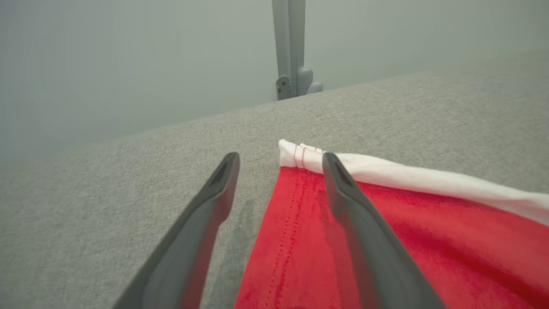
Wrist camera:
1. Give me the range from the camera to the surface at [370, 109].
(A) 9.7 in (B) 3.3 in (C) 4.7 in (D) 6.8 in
D
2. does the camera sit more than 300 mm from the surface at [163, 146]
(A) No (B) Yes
A
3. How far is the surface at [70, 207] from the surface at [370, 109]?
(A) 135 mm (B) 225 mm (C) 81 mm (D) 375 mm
B
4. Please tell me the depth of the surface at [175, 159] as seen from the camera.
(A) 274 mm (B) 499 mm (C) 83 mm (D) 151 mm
D
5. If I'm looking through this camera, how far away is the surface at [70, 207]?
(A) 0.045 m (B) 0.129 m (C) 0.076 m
B
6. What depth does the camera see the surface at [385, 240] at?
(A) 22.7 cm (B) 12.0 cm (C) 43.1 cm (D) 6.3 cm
D
